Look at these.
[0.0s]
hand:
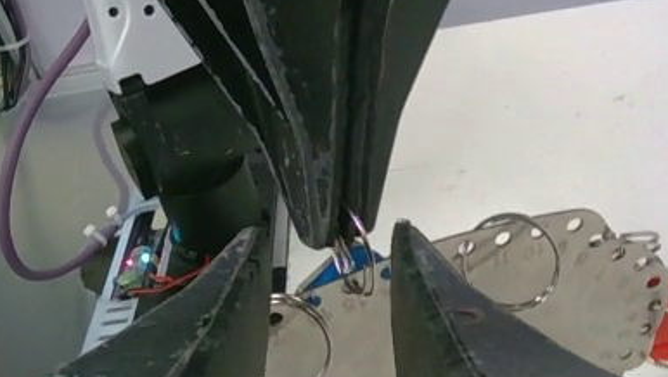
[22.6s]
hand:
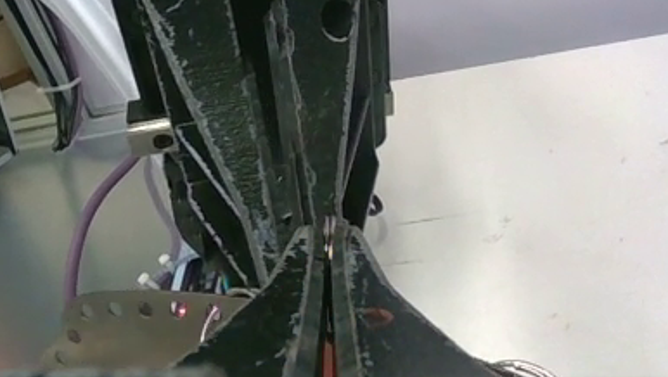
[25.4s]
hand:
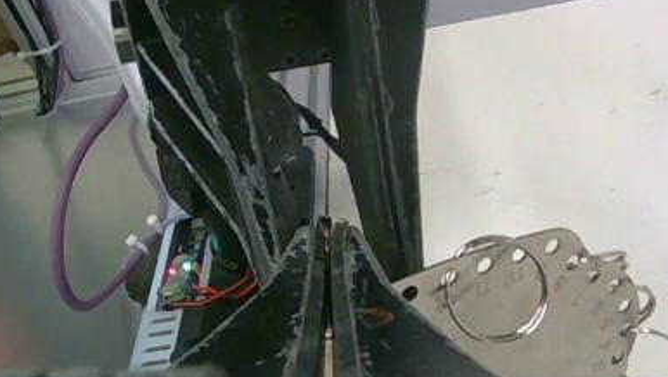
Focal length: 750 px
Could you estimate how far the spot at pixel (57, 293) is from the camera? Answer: The depth is 54.5cm.
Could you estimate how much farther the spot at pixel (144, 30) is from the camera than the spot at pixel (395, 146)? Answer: Just about 2.4cm.
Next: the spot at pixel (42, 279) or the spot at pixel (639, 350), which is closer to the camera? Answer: It looks like the spot at pixel (639, 350) is nearer.
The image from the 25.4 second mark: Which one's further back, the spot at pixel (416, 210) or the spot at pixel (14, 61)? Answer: The spot at pixel (14, 61).
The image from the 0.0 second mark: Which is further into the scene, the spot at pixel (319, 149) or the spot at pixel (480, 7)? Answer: The farther one is the spot at pixel (480, 7).
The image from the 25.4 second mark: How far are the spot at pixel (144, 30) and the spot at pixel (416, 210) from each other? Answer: Around 7.8cm, point to point.
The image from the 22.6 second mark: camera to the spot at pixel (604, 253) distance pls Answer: Depth: 49.2cm.
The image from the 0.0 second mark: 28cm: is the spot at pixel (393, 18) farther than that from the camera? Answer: No.
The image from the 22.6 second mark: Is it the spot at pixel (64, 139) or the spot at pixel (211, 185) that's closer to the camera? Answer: Pretty sure it's the spot at pixel (211, 185).
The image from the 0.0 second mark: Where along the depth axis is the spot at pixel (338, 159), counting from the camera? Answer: The spot at pixel (338, 159) sits about 14.6cm away.
